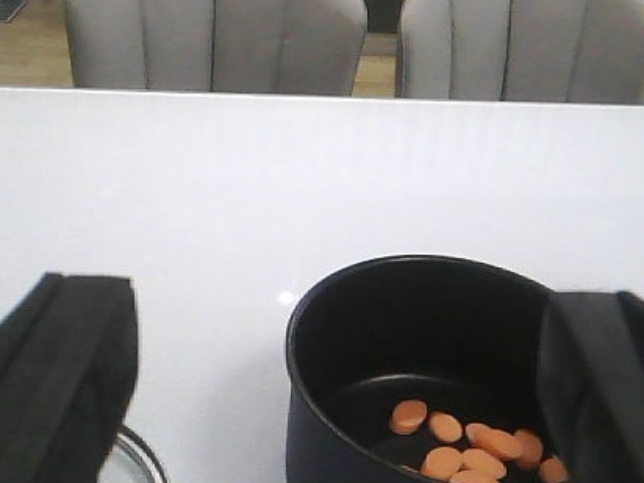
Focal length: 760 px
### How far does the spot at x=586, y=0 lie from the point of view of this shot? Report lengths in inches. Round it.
52in.

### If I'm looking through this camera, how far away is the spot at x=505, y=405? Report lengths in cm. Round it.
46cm.

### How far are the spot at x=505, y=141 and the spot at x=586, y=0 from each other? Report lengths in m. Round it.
0.63m.

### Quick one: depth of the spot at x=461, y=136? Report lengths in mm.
830mm.

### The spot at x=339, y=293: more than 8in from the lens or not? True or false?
True.

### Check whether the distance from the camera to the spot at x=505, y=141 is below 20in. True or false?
False.

